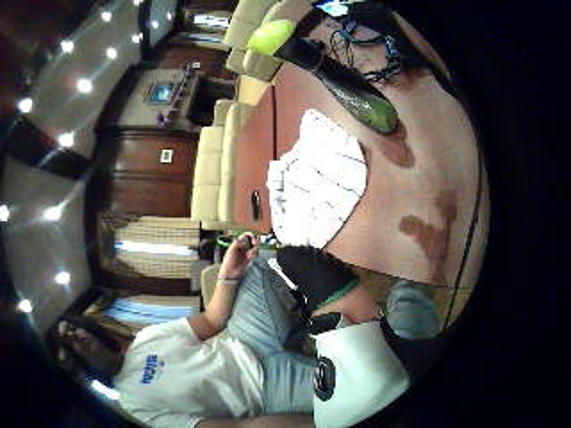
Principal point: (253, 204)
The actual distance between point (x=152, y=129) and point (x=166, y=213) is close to 2399 mm.
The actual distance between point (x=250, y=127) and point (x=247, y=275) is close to 857 mm.
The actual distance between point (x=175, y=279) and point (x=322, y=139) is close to 4181 mm.
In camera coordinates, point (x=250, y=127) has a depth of 839 mm.
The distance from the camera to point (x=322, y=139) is 278 mm.
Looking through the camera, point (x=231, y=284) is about 435 mm away.
